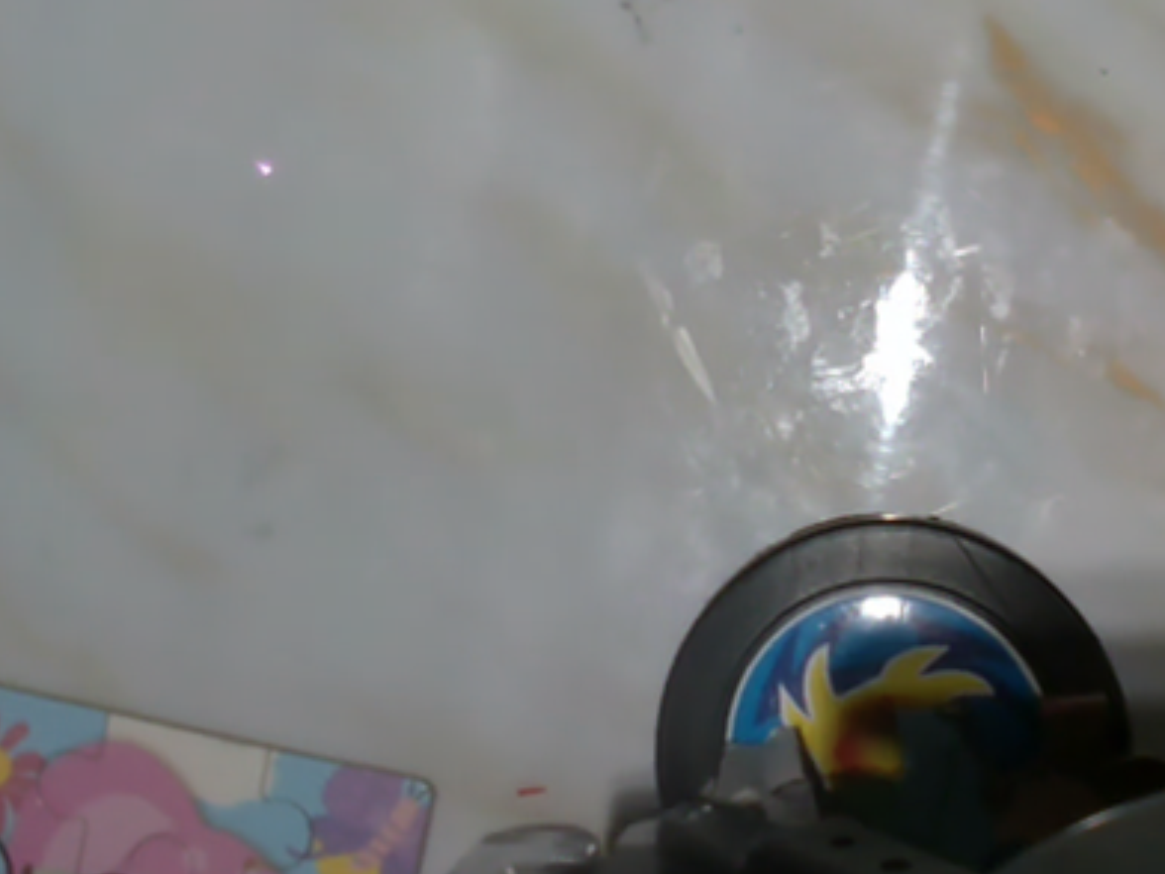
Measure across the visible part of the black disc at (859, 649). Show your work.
True size ≈ 6.3 cm
Endpoints: (672, 671), (1086, 624)
Apparent size = √((1086 − 672)² + (671 − 624)²) = 417 px
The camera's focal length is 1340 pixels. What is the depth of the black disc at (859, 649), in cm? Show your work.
Depth = focal length × true size / apparent size = 1340 × 6.3 / 417 = 20.2 cm
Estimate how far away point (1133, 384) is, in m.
0.232
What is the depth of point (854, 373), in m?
0.237
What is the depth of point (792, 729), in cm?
19.9
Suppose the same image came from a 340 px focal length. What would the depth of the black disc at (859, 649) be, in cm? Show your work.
Depth = focal length × true size / apparent size = 340 × 6.3 / 417 = 5.1 cm
